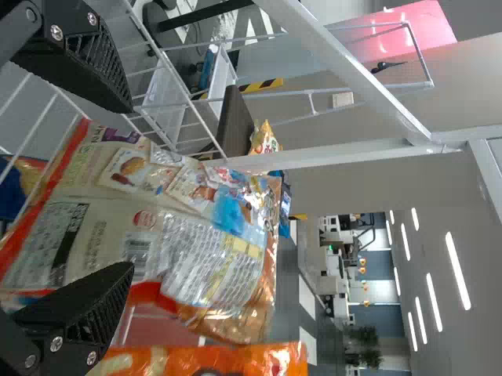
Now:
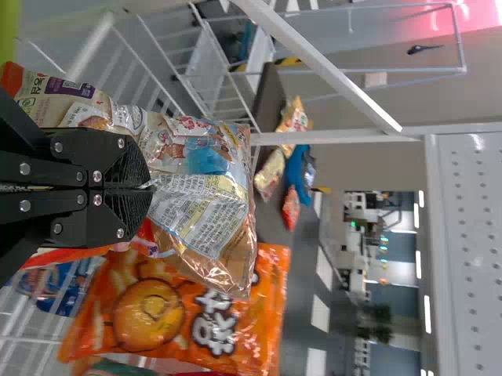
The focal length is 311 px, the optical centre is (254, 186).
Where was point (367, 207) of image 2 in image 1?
[341, 228]
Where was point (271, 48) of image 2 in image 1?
[232, 74]
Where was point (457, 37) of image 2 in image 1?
[419, 53]
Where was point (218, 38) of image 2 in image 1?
[177, 69]
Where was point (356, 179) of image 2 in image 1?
[332, 204]
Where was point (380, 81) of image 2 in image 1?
[347, 100]
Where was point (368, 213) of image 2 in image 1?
[343, 235]
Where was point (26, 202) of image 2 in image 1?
on the gripper
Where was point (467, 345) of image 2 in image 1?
out of view
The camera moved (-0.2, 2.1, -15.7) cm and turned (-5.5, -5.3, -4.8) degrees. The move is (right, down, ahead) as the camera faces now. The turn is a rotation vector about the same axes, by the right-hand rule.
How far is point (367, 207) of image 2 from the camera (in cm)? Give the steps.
In image 1: (341, 228)
Lens distortion: small
Corrected for the turn = (341, 228) rotated by (5.5, 5.3, 4.8) degrees = (369, 207)
Shift in x = 369 - 367 = 2 px, too small to triangulate
Estimated depth ~ 829.2 cm
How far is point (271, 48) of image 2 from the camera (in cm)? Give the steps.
In image 1: (232, 74)
Lens distortion: small
Corrected for the turn = (232, 74) rotated by (5.5, 5.3, 4.8) degrees = (272, 39)
Shift in y = 39 - 48 = -9 px, too small to triangulate
Estimated depth ~ 213.7 cm
